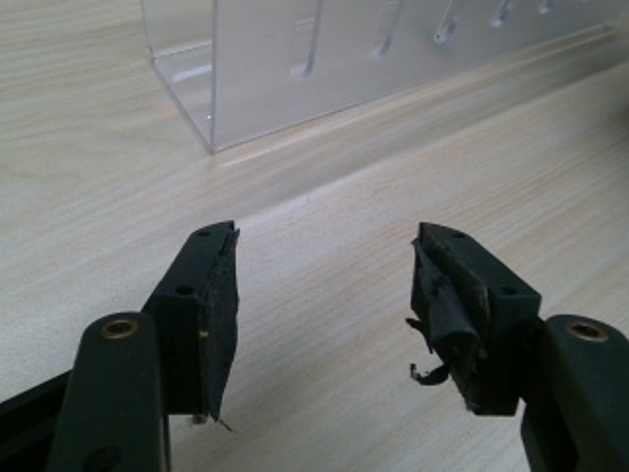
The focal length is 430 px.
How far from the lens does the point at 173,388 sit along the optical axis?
7.5 centimetres

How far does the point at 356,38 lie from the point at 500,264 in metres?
0.120

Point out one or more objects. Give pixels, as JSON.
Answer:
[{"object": "clear plastic rack", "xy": [287, 67]}]

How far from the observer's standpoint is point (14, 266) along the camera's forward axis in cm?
13.4

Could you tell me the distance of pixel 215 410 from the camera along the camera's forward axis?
0.079 meters

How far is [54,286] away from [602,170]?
9.88 inches

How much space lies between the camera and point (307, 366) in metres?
0.138

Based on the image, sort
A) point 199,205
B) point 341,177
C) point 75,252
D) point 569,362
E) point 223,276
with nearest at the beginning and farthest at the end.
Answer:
point 569,362
point 223,276
point 75,252
point 199,205
point 341,177

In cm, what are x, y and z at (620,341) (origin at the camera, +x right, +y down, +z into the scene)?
(4.7, 1.6, 6.8)

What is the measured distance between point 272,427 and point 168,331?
0.068 m

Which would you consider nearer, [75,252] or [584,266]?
[75,252]

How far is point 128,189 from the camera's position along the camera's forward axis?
15.8cm

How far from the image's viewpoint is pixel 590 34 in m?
0.298

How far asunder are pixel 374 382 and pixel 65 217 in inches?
4.77

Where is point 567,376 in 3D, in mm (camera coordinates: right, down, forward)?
(36, 20, 63)

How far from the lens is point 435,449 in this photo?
13.3 cm

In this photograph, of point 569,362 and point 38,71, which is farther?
point 38,71

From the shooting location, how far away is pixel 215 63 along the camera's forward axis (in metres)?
0.140
